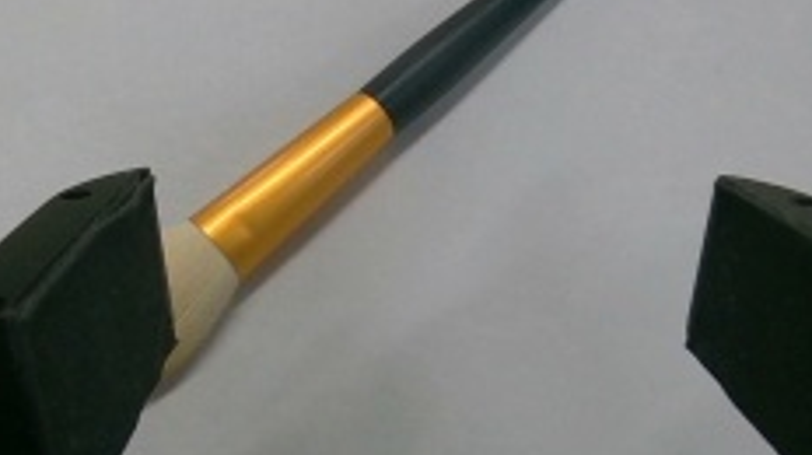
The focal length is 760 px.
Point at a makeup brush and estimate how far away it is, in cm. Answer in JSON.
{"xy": [222, 246], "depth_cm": 14.9}
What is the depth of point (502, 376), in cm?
14.9
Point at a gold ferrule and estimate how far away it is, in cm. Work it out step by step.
Location: (271, 201)
Opposite edges: (220, 246), (378, 109)
Apparent size = √((378 - 220)² + (246 - 109)²) = 209 px
Actual size ≈ 4.5 cm
Distance from the camera = focal length · actual size / apparent size = 760 · 4.5 / 209 = 16.4 cm
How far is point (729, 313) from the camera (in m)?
0.102
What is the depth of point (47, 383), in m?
0.076
